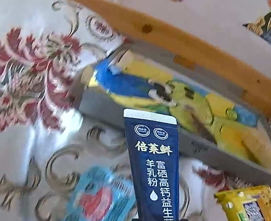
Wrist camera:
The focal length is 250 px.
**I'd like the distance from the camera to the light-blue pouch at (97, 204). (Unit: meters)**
About 0.231m

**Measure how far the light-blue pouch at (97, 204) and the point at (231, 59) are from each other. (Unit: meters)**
About 0.448m

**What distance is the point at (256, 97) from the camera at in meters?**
About 0.549m

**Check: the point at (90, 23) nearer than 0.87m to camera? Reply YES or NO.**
YES

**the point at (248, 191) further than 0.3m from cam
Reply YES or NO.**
NO

